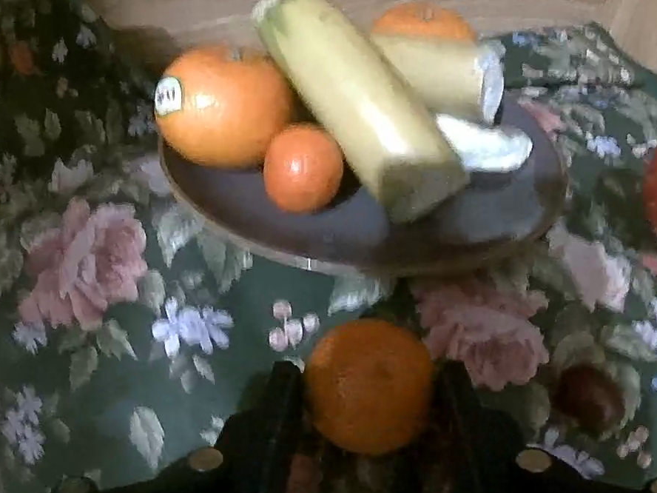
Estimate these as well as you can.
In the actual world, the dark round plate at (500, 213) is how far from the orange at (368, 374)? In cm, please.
approx. 11.3 centimeters
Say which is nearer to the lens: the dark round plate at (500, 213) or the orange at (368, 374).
the orange
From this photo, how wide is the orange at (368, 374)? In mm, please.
approx. 33 millimeters
